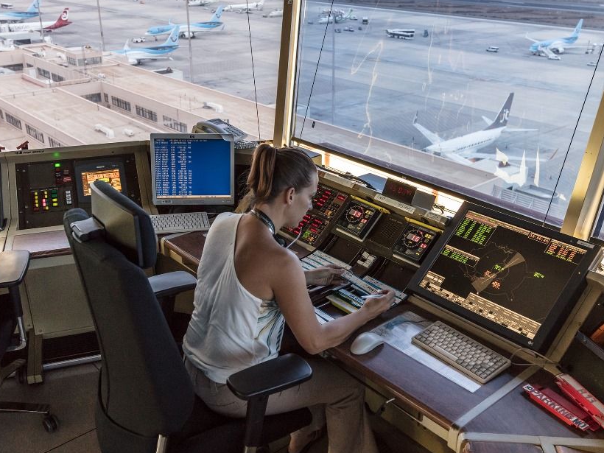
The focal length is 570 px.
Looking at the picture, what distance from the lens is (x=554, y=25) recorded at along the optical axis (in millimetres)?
2481

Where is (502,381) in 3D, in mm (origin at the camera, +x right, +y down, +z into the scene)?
(625, 484, 1762)

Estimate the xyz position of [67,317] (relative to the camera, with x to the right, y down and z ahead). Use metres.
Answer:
(-1.20, 0.47, 2.94)

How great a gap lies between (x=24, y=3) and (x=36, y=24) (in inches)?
4.9

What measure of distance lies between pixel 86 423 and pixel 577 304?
2092 mm

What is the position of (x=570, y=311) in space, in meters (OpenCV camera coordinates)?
(0.88, 0.28, 1.85)

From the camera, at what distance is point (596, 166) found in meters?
2.28

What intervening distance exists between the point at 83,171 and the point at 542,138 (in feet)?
7.38

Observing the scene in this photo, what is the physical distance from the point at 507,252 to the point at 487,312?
23cm

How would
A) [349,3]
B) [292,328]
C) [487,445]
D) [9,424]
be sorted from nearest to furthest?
[487,445]
[292,328]
[9,424]
[349,3]

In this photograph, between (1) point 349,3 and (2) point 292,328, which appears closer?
(2) point 292,328

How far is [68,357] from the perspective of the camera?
3004mm

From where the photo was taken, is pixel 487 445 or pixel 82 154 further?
pixel 82 154

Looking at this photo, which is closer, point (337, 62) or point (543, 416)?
point (543, 416)

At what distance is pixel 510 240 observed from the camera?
2031 millimetres

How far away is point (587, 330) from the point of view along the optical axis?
179cm

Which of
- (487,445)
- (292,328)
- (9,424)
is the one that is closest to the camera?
(487,445)

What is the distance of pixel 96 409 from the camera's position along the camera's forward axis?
176 centimetres

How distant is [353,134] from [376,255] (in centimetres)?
122

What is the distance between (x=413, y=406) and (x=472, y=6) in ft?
6.63

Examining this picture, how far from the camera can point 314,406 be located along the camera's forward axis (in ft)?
6.66

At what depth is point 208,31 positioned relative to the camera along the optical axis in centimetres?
370

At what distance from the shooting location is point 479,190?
287 cm
